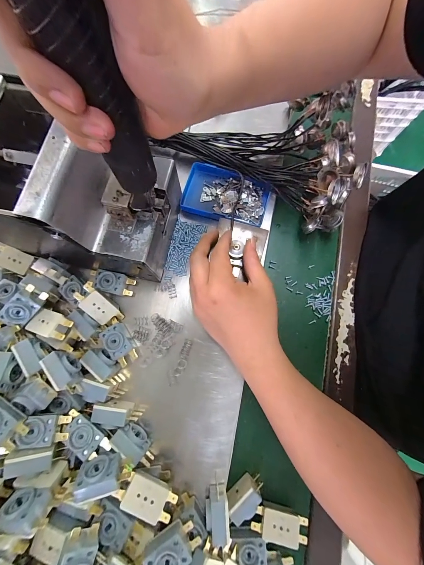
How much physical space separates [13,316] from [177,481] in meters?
0.253

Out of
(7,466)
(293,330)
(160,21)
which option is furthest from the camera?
(293,330)

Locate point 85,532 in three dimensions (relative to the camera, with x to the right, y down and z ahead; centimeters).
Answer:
(-11.1, 22.0, 20.4)

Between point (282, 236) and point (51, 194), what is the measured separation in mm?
278

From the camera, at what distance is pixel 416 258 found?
0.849 feet

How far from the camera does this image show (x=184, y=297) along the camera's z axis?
11.69 inches

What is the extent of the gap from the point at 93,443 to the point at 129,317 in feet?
0.444

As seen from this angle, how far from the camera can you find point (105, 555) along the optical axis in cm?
20.4

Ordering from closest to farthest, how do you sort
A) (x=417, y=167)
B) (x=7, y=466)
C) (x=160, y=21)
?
(x=160, y=21) < (x=7, y=466) < (x=417, y=167)

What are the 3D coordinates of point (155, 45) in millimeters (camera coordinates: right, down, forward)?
(-25, -106, 103)

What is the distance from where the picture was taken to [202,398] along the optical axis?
10.69 inches

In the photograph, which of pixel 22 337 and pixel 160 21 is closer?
pixel 160 21

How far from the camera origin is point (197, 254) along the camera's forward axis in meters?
0.250

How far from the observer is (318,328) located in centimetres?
31.1

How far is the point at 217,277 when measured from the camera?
22.6 cm

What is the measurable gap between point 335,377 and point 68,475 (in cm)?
31.6

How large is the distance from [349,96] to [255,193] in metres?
0.166

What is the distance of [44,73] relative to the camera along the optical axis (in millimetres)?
103

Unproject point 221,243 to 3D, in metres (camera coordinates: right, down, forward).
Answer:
(0.010, -0.043, 0.253)

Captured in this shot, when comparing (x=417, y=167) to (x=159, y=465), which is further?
(x=417, y=167)

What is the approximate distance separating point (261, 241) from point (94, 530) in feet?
1.080

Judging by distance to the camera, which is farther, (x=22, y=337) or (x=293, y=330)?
(x=293, y=330)

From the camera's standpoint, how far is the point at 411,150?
4.564ft
